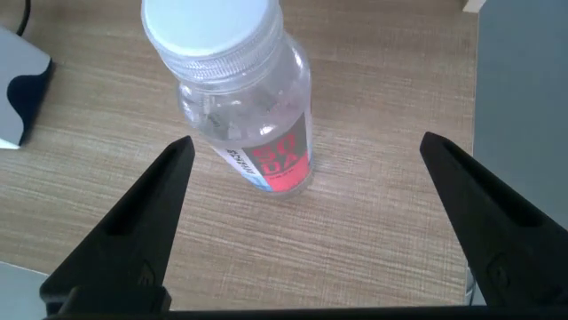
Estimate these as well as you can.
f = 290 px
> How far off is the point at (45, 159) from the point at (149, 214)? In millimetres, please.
About 297 millimetres.
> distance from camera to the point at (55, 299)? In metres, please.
Its depth is about 0.061 metres.
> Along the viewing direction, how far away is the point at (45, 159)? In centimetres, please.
That's 29.5 centimetres.
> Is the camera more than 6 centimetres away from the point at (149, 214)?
Yes.
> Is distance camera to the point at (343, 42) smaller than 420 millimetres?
Yes.
